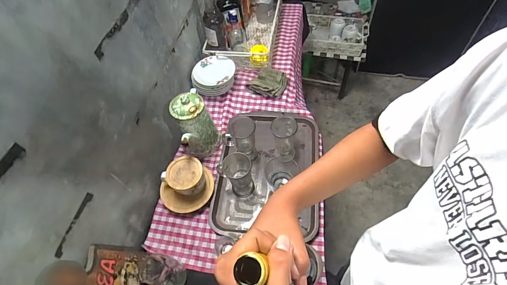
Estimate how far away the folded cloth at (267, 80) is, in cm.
96.3
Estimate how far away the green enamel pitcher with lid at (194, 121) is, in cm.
81.2
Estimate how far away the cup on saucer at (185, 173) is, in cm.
76.0
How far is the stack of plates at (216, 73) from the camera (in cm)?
96.3
